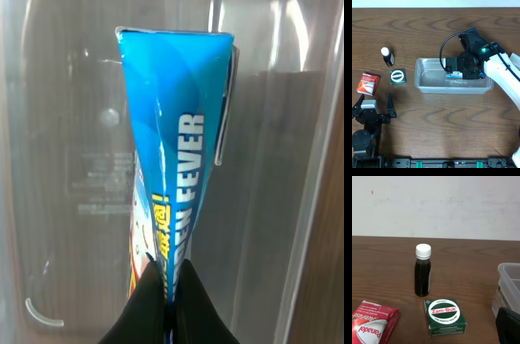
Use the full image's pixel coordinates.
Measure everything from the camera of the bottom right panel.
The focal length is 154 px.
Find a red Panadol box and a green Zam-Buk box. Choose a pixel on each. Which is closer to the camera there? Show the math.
Red Panadol box: pixel (372, 325), depth: about 23.8 cm
Green Zam-Buk box: pixel (444, 315), depth: about 26.9 cm
Compare the depths: 23.8 < 26.9
Closer to the camera: red Panadol box
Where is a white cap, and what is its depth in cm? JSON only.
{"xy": [423, 251], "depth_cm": 28.7}
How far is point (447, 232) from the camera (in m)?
0.602
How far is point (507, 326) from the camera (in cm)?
8.2
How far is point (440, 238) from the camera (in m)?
0.615
